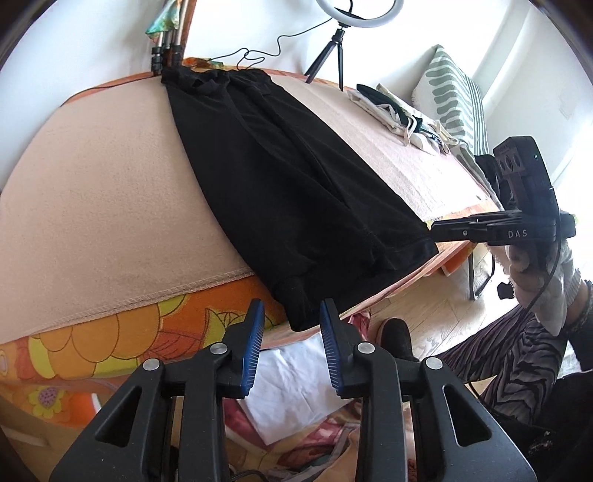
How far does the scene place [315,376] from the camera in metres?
0.44

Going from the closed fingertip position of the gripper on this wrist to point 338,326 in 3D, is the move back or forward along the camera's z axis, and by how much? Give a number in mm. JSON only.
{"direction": "back", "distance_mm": 40}

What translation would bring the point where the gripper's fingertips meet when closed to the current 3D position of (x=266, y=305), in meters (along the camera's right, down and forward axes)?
(-0.016, 0.005, 0.015)

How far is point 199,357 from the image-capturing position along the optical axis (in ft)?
0.23

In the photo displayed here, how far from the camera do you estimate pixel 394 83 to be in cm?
71.0

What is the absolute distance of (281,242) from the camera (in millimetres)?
161

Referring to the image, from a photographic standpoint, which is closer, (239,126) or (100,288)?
(100,288)

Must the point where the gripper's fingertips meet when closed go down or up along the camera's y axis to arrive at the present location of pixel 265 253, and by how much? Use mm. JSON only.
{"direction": "up", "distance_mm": 29}

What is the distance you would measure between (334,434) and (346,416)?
0.169ft

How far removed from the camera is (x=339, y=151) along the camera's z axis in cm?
27.3

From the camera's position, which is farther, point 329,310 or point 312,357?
point 312,357

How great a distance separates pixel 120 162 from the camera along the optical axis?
0.577ft

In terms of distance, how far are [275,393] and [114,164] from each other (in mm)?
474

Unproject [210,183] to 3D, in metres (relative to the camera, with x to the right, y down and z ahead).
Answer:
(-0.069, -0.052, 0.179)

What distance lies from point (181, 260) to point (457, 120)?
41.14 inches

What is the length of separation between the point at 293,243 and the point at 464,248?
811 mm

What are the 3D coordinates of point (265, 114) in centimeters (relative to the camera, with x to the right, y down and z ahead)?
(-3.7, -18.5, 28.2)

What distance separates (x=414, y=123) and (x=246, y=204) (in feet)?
1.47

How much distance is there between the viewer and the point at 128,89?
0.29 meters

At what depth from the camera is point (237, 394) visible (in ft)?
0.21

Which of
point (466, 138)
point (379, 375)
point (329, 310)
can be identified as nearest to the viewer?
point (379, 375)

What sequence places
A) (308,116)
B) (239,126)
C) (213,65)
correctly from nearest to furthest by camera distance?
1. (239,126)
2. (308,116)
3. (213,65)

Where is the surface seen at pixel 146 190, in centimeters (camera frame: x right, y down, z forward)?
(-12.8, -4.8, 16.6)

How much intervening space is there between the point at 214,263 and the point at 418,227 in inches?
7.85

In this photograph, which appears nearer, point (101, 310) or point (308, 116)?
point (101, 310)

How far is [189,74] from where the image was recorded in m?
0.32

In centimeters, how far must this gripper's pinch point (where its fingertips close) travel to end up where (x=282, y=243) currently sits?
4.7
